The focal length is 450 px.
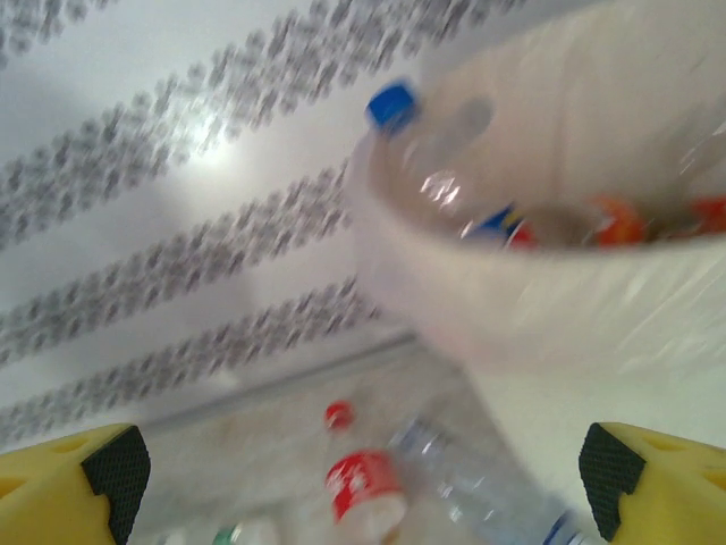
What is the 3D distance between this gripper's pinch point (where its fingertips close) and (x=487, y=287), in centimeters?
8.8

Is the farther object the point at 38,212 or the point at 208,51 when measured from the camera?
the point at 38,212

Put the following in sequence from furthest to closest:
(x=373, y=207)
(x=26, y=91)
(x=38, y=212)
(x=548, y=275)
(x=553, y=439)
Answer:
(x=38, y=212) > (x=26, y=91) > (x=553, y=439) > (x=373, y=207) > (x=548, y=275)

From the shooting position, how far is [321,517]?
1.423 ft

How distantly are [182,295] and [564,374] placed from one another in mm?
461

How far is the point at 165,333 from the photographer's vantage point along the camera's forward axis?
22.32 inches

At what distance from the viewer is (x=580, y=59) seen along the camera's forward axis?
1.050 ft

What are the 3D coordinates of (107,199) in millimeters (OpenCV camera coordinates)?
(-263, -80, 454)

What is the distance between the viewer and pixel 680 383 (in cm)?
16.7

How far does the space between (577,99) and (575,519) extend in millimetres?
306

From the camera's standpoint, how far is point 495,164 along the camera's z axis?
1.192ft

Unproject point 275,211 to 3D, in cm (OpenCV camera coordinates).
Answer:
(-9.3, -6.9, 47.2)

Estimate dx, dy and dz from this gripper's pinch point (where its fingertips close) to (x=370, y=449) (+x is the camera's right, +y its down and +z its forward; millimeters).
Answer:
(7, 145, 374)

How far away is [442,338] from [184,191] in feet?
1.131

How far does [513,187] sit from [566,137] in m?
0.056

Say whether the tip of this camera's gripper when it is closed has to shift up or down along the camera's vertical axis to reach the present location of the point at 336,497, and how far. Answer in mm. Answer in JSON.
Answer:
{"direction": "down", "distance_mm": 154}

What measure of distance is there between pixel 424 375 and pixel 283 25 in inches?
14.85

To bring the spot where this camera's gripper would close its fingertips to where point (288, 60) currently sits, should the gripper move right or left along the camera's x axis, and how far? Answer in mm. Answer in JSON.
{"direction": "left", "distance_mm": 65}

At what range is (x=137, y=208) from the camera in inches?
18.22

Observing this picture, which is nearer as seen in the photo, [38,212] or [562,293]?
[562,293]

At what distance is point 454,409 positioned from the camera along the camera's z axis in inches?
18.21

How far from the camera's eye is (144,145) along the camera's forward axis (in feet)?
1.388

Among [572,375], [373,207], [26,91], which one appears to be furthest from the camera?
[26,91]

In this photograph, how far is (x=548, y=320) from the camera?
156mm

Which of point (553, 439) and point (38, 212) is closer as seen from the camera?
point (553, 439)

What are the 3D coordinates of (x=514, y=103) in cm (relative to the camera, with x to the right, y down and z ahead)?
(11.7, -13.4, 34.3)

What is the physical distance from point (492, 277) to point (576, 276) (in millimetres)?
28
